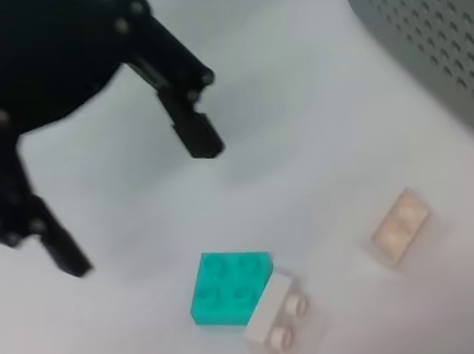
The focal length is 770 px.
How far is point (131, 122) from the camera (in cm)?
45.9
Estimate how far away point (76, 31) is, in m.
0.276
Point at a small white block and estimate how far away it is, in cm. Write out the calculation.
Position in the image: (270, 335)
Edges: (256, 309), (293, 326)
Apparent size = √((293 − 256)² + (326 − 309)²) = 41 px
Actual size ≈ 1.6 cm
Distance from the camera = focal length × actual size / apparent size = 770 × 1.6 / 41 = 30.0 cm
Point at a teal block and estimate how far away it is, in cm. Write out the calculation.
Position in the image: (233, 278)
Edges: (230, 324), (233, 253)
Apparent size = √((233 − 230)² + (324 − 253)²) = 71 px
Actual size ≈ 3.1 cm
Distance from the camera = focal length × actual size / apparent size = 770 × 3.1 / 71 = 33.6 cm
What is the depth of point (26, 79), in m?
0.270
